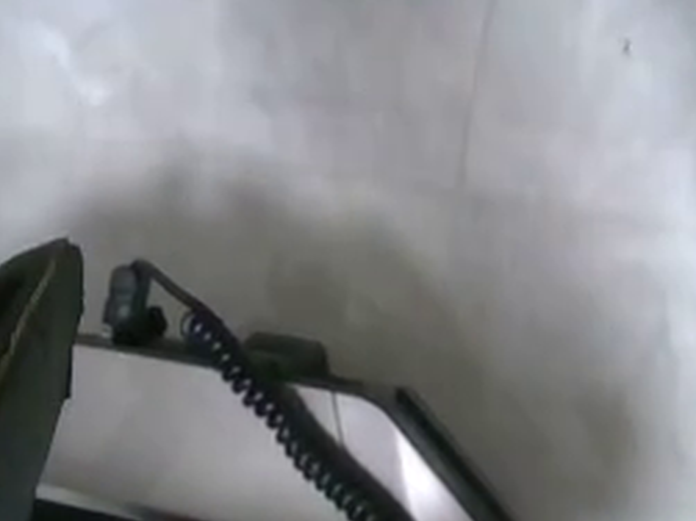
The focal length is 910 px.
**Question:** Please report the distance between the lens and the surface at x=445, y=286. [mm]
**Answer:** 744

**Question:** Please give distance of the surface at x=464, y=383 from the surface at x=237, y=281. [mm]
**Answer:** 213

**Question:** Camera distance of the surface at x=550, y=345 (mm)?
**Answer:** 728

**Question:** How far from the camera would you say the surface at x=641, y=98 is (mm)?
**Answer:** 704

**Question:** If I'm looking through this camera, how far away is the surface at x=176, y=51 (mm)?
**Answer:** 790

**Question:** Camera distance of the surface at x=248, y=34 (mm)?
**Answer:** 775

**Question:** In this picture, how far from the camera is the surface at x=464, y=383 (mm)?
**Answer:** 748

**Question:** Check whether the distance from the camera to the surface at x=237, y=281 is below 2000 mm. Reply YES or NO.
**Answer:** YES.

